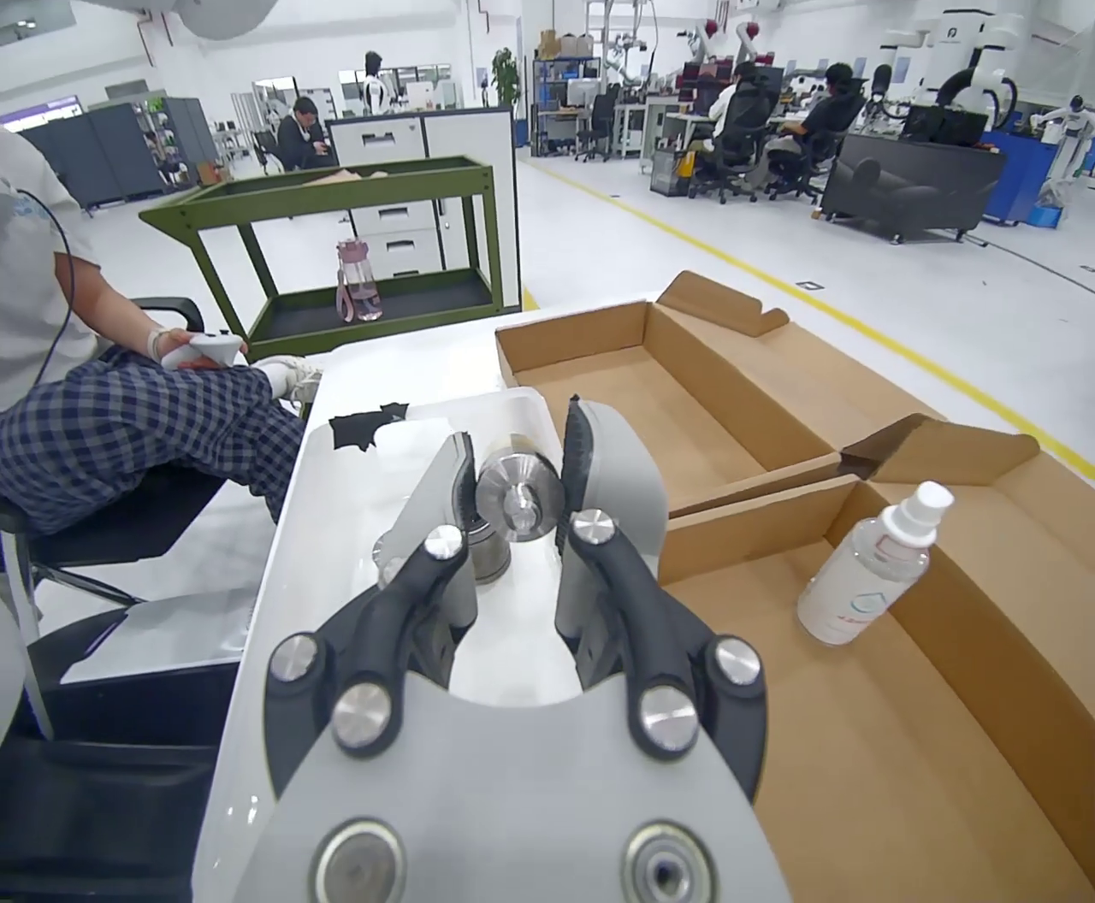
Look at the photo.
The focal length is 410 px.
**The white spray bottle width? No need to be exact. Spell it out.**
Four centimetres.

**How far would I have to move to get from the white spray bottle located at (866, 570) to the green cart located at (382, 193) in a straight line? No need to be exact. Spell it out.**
Ninety-nine centimetres.

